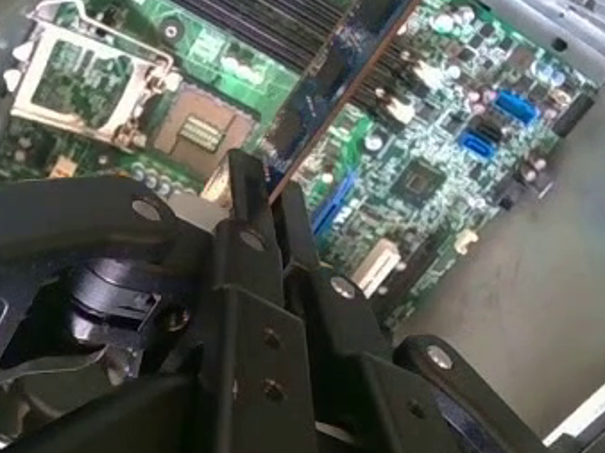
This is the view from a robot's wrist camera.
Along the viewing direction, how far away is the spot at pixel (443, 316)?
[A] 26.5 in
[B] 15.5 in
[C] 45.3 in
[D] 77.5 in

B

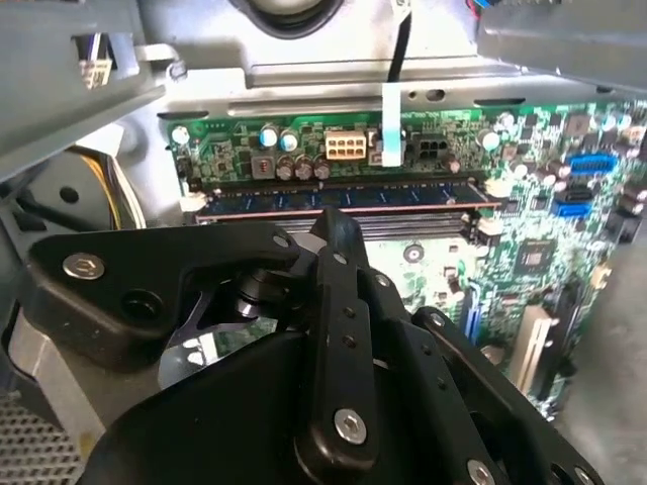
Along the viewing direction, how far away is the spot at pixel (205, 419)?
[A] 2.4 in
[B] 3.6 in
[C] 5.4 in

A

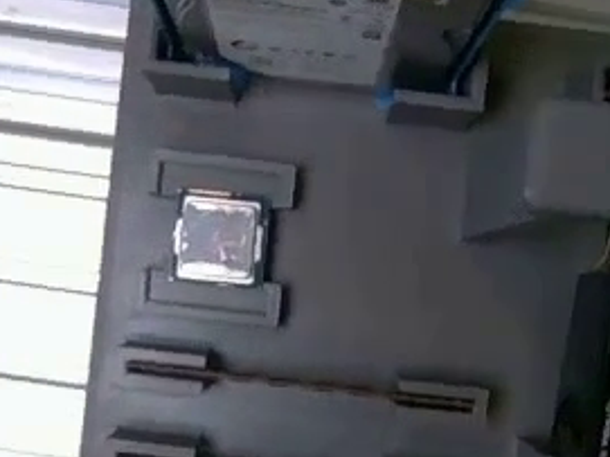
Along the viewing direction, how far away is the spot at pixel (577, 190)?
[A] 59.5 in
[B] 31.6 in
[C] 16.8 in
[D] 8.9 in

D

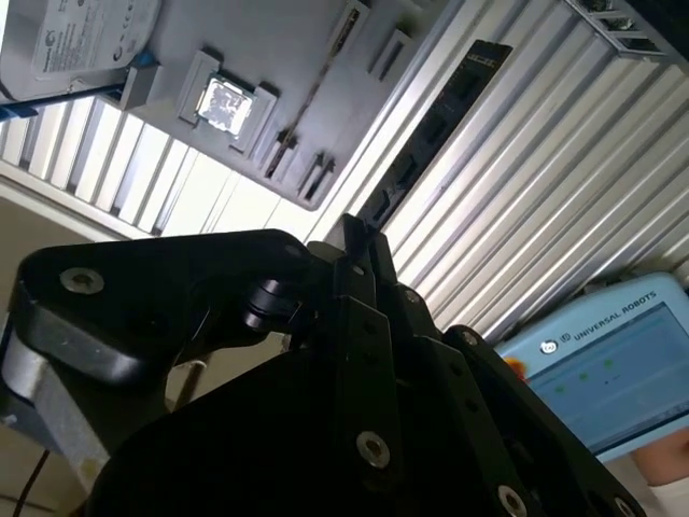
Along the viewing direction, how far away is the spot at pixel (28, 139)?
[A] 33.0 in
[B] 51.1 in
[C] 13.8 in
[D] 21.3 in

C

